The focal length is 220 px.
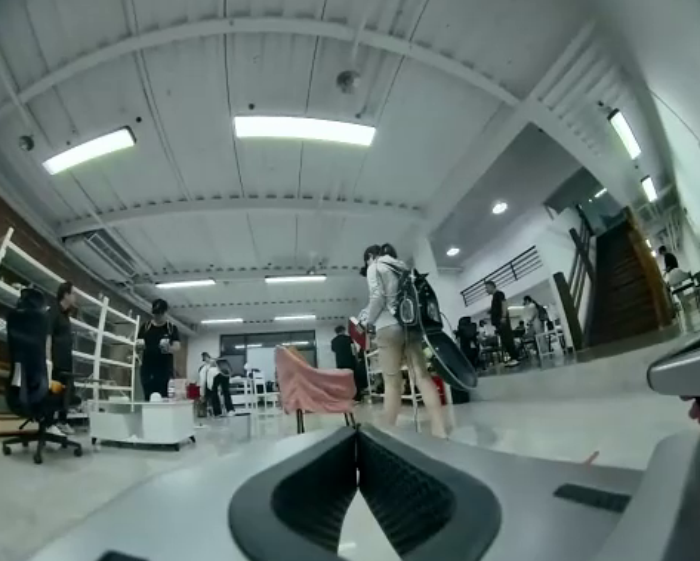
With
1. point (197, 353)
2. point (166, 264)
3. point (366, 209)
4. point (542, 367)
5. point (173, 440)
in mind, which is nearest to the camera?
point (173, 440)

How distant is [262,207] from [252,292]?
8.223 ft

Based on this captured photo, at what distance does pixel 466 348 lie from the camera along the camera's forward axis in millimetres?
4027

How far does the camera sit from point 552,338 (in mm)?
3013

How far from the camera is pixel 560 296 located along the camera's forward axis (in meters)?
2.813

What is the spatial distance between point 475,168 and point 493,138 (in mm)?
432

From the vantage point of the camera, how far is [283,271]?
4661 millimetres

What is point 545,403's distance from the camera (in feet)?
4.558

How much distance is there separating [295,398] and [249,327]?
3.604m

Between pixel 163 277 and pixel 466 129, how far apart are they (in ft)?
18.723

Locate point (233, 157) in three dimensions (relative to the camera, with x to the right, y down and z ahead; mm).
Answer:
(-1309, -1430, 2287)

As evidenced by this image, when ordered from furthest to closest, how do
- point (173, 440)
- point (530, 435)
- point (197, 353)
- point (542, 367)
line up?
point (197, 353) > point (542, 367) > point (173, 440) > point (530, 435)

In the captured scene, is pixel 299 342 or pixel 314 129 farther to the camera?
pixel 299 342

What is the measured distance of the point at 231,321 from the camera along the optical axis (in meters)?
4.849

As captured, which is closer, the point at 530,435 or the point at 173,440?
the point at 530,435

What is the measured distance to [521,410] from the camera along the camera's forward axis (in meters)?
1.420

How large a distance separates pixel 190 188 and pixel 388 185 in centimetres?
260.7

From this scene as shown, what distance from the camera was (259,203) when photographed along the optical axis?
2.829 meters

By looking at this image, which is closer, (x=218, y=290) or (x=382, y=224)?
(x=382, y=224)

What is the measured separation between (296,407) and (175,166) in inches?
116.17

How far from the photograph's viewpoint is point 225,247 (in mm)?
3724

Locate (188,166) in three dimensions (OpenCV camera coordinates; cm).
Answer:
(-186.1, -139.3, 221.6)

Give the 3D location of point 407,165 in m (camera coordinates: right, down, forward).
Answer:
(0.722, -1.491, 2.721)
